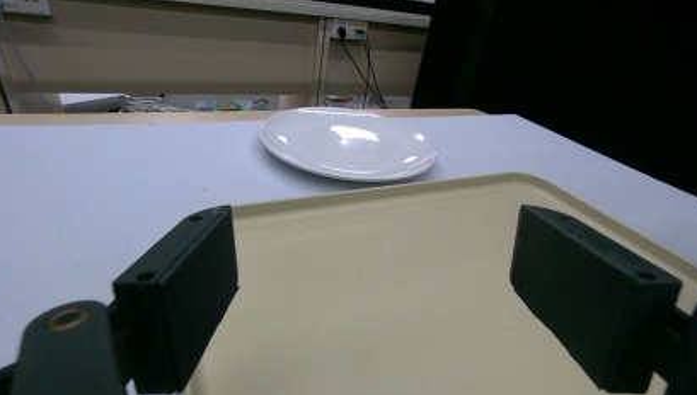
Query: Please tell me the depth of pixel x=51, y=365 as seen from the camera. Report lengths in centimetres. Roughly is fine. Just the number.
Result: 5
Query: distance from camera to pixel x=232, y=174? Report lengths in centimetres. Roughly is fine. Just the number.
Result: 36
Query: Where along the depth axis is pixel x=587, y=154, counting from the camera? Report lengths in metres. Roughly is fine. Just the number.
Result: 0.57
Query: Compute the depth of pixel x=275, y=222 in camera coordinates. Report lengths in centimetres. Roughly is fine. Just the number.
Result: 30
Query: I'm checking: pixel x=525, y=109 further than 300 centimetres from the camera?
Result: No
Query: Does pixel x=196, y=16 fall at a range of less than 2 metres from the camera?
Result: Yes
